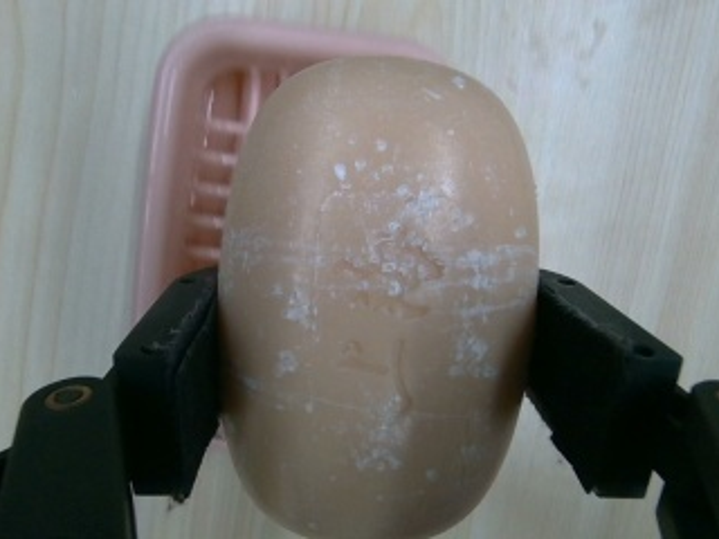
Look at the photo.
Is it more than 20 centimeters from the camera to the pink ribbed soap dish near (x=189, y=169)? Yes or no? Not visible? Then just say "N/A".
no
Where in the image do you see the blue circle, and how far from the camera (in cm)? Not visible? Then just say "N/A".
N/A
